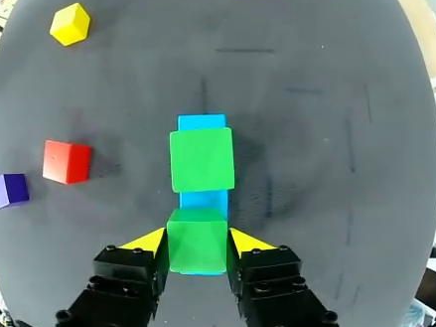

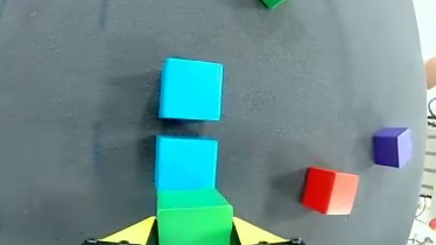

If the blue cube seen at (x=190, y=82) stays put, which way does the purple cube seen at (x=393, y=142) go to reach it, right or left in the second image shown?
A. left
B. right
A
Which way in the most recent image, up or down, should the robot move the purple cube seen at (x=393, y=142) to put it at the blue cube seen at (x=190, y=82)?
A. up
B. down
A
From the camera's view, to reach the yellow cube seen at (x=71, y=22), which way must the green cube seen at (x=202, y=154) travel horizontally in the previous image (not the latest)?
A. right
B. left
B
